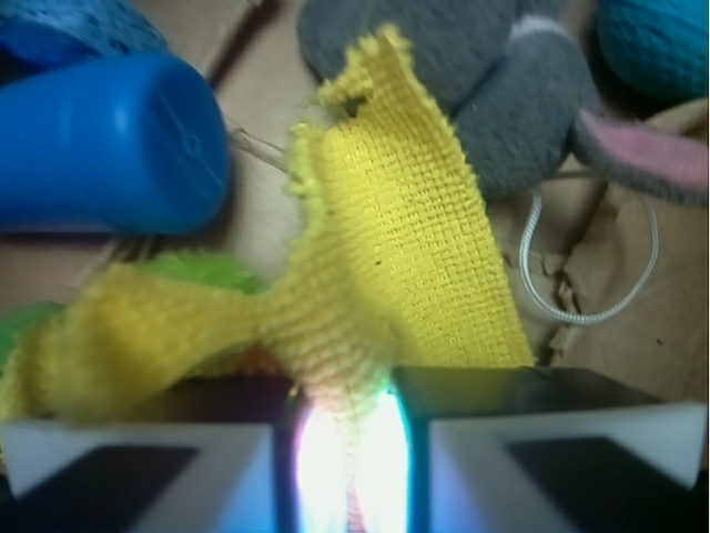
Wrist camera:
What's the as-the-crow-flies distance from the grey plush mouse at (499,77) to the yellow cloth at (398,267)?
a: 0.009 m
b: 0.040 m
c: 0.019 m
b
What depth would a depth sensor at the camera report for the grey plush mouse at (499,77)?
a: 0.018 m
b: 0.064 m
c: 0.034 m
b
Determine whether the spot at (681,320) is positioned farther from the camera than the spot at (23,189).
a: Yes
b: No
a
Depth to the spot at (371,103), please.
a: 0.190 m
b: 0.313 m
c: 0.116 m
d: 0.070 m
d
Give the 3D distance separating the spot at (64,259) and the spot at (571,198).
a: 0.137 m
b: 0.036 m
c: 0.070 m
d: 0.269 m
a
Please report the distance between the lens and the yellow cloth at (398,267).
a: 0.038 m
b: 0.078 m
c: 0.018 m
b
